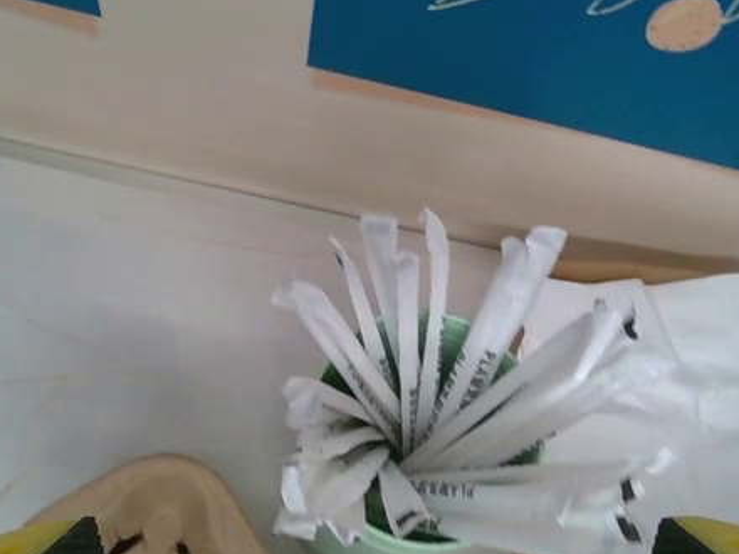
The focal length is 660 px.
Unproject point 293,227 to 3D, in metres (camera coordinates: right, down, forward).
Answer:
(-0.057, -0.036, 0.494)

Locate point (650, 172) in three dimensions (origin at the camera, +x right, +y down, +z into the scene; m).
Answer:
(0.184, -0.069, 0.436)

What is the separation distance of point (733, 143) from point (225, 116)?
1.057ft

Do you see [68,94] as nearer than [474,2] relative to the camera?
No

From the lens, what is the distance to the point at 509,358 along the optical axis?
0.300 metres

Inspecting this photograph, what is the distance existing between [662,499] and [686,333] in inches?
4.70

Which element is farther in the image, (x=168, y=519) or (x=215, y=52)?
(x=215, y=52)

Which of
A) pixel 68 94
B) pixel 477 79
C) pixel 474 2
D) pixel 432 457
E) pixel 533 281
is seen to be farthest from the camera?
pixel 68 94

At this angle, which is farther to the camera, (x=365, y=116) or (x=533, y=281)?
(x=365, y=116)

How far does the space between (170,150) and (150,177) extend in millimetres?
25

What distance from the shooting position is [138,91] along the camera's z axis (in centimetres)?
44.0

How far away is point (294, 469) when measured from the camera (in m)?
0.201

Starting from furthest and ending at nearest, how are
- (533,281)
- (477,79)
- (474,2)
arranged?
(477,79) > (474,2) > (533,281)

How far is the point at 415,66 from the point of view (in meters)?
0.389

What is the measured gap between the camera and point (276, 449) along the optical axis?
1.355 feet

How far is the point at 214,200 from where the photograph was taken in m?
0.492

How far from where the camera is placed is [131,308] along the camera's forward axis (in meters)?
0.442

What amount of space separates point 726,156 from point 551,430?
0.820 ft

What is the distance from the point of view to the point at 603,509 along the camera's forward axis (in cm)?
21.2

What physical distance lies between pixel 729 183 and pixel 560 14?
0.179 meters

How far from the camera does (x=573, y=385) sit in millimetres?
257

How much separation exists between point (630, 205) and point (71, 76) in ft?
1.278

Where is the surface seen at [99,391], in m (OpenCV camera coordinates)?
(-0.170, 0.073, 0.411)
